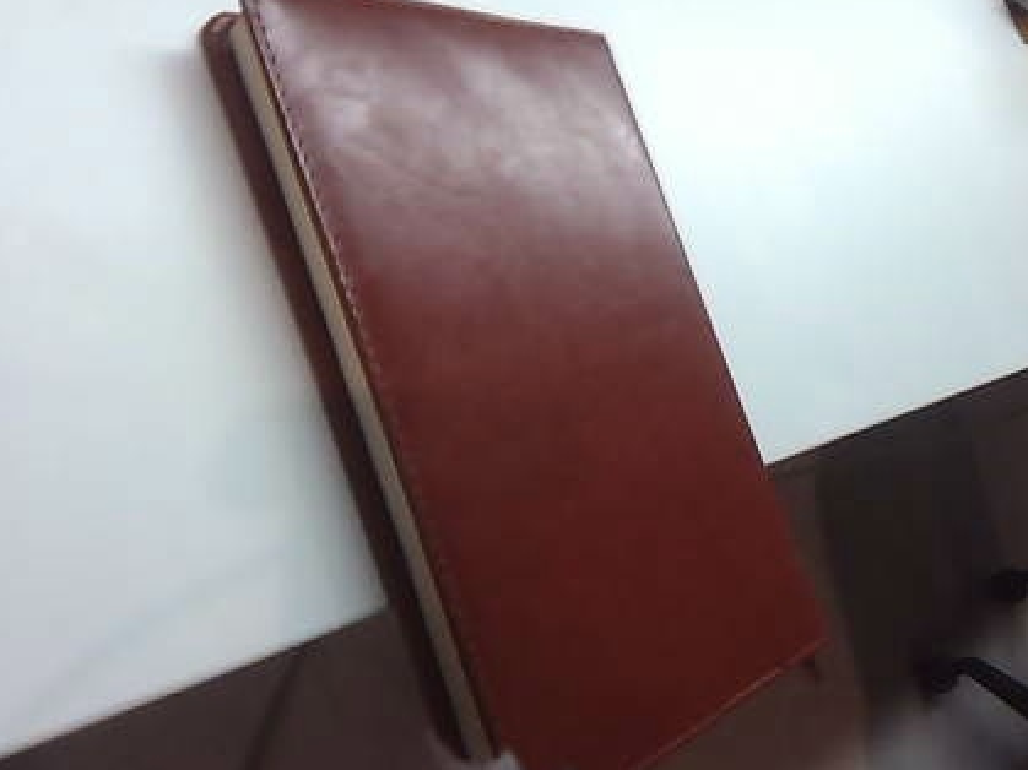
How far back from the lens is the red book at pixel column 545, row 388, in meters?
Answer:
Somewhere near 0.298 m.
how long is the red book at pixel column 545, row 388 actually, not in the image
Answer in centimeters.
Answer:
I make the red book at pixel column 545, row 388 about 21.3 cm.
